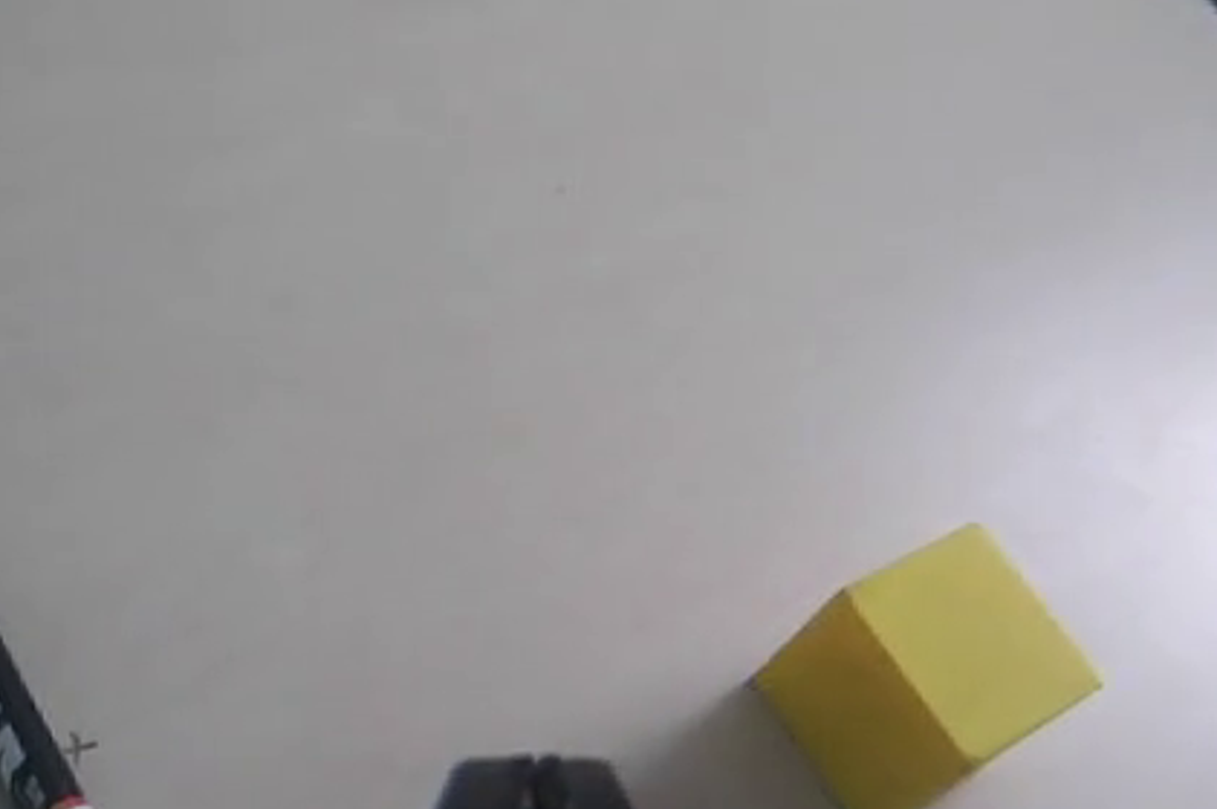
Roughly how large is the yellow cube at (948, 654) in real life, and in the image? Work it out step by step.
Actual size ≈ 8.1 cm
Endpoints: (805, 752), (1034, 596)
Size in pixels = sqrt((1034 - 805)^2 + (752 - 596)^2) = 277 px
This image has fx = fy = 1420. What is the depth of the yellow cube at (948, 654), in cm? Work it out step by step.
Depth = focal length * actual size / size in pixels = 1420 * 8.1 / 277 = 41.5 cm
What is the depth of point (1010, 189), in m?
0.635
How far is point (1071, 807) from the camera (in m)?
0.457
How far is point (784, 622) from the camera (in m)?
0.463
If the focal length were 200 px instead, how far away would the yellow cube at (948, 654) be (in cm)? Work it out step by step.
Depth = focal length * actual size / size in pixels = 200 * 8.1 / 277 = 5.8 cm
